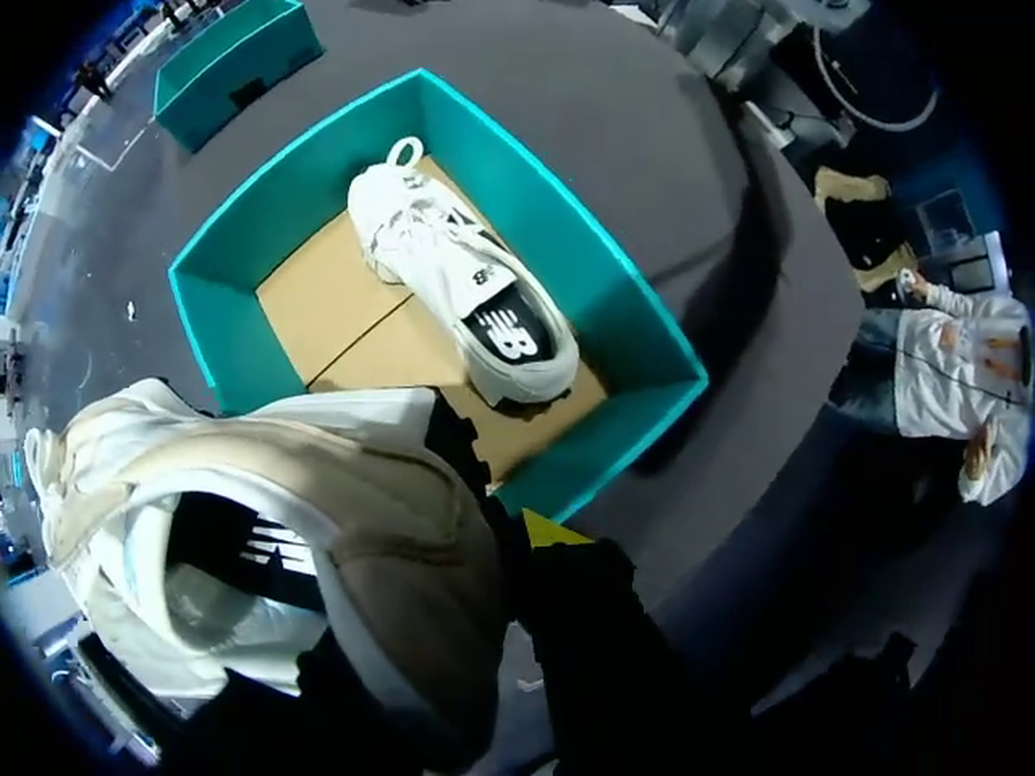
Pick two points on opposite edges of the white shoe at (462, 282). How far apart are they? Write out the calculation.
Actual size ~ 7.4 cm
Edges: (430, 310), (504, 247)
Apparent size = sqrt((504 - 430)**2 + (310 - 247)**2) = 97 px
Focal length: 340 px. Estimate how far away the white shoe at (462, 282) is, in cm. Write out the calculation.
Distance = focal length * actual size / apparent size = 340 * 7.4 / 97 = 25.9 cm
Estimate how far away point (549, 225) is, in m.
0.253
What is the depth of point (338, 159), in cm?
25.0
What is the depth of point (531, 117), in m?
0.352
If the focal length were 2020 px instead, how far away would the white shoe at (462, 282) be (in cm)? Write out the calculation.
Distance = focal length * actual size / apparent size = 2020 * 7.4 / 97 = 154.1 cm
